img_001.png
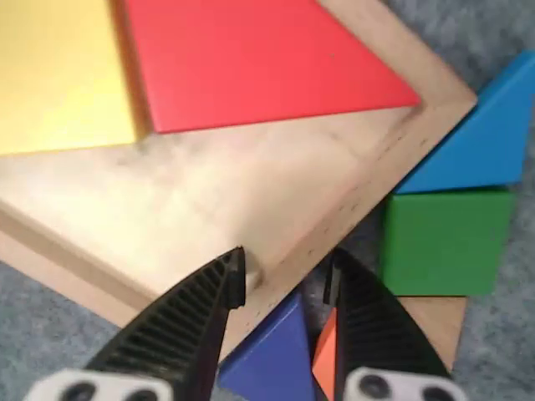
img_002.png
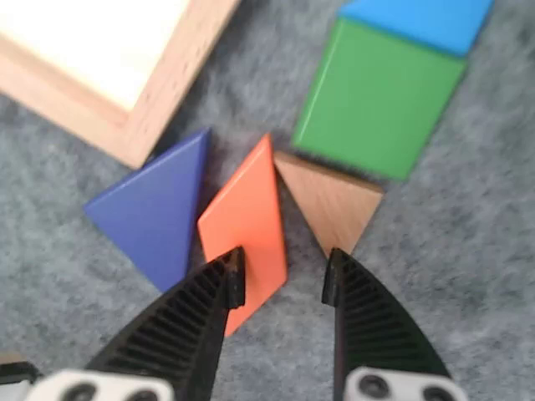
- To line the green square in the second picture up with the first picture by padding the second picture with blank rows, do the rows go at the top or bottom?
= top
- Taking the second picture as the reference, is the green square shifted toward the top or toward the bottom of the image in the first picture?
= toward the bottom
